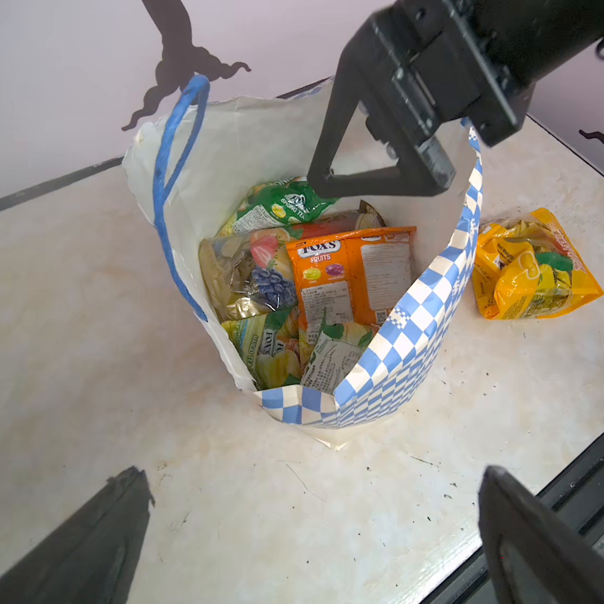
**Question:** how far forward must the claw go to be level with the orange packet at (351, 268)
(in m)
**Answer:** 0.265 m in the pointing direction.

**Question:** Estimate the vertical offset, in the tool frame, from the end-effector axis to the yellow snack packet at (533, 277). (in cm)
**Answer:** Move 10.0 cm down.

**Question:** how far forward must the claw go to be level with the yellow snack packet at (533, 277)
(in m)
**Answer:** 0.334 m in the pointing direction.

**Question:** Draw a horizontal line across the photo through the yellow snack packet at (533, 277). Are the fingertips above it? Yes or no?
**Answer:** No.

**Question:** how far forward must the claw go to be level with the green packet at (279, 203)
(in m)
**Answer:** 0.331 m in the pointing direction.

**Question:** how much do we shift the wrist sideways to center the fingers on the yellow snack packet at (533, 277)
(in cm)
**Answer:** Probably 27.6 cm to the right.

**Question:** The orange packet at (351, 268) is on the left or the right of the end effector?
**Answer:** Easy: right.

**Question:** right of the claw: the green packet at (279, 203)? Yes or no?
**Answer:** No.

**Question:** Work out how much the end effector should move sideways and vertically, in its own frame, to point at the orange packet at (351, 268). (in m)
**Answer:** It's 0.044 m to the right and 0.058 m down in the gripper's frame.

